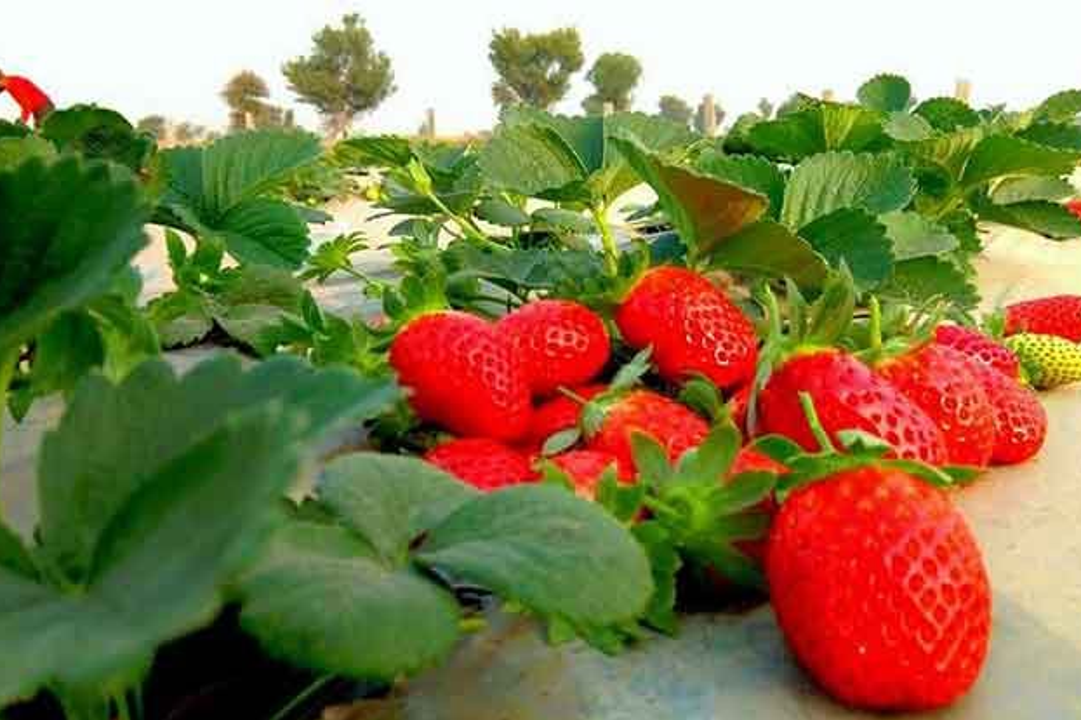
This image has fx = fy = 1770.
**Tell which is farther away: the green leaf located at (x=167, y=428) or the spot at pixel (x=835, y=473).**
spot at pixel (x=835, y=473)

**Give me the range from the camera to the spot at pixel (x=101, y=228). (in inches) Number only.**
12.9

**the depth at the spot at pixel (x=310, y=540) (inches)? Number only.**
13.5

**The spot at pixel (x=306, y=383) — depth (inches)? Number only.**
12.8

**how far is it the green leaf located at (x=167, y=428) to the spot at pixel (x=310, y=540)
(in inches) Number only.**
1.6

